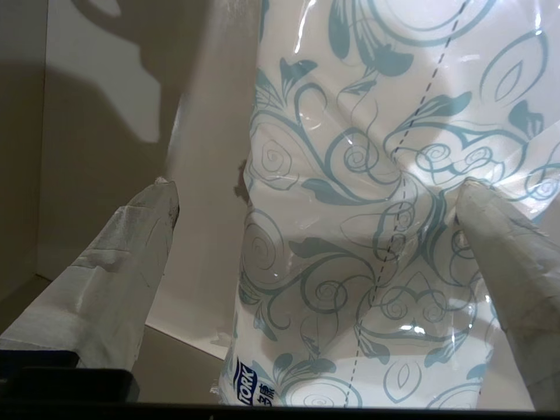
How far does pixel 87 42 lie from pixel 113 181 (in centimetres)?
5.8

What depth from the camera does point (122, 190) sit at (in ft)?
0.578

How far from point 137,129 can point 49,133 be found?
0.153 feet

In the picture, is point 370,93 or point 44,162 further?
point 44,162

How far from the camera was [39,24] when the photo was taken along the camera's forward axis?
0.498ft

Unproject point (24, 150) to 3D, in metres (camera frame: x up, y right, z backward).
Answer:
(0.027, -0.116, -0.172)

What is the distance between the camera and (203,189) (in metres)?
0.167

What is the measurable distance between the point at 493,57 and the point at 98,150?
0.155m

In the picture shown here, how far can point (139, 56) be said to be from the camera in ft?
0.483

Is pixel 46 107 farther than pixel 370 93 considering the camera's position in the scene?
Yes

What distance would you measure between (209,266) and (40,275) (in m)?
0.103

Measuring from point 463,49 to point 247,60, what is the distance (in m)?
0.072

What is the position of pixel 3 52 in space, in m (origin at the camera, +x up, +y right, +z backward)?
(0.060, -0.105, -0.145)

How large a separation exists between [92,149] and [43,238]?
67 mm

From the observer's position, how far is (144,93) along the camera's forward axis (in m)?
0.153

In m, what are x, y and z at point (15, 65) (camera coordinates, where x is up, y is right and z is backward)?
(0.057, -0.105, -0.151)

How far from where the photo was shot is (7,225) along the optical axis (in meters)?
0.181

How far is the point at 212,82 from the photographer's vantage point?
0.145 m

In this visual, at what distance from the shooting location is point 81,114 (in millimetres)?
164

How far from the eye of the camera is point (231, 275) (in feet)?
0.607

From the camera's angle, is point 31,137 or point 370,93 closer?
point 370,93
